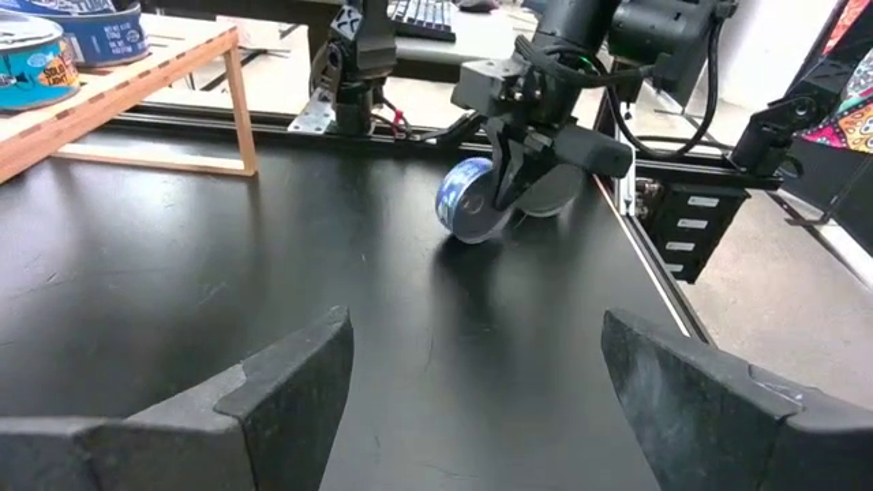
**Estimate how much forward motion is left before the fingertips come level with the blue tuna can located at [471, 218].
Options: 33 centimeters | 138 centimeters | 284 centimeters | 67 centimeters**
33 centimeters

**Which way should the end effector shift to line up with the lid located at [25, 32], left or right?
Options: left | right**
left

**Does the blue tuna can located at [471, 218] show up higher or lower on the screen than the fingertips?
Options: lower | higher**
higher

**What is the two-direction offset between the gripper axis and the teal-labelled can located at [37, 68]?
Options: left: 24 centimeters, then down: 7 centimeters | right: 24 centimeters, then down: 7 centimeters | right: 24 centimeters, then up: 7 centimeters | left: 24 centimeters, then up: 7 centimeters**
left: 24 centimeters, then up: 7 centimeters

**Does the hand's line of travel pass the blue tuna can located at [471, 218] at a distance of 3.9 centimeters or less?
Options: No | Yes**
No

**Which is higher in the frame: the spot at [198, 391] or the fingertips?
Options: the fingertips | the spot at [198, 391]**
the fingertips

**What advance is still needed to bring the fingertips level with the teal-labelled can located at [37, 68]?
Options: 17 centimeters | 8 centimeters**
17 centimeters

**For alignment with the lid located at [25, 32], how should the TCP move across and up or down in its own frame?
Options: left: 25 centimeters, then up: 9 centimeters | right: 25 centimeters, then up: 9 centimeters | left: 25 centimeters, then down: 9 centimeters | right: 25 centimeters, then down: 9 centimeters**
left: 25 centimeters, then up: 9 centimeters

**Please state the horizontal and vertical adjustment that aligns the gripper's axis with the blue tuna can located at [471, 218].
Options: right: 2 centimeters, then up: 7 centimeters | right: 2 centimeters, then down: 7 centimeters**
right: 2 centimeters, then down: 7 centimeters

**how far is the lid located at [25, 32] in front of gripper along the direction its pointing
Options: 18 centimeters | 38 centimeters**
18 centimeters

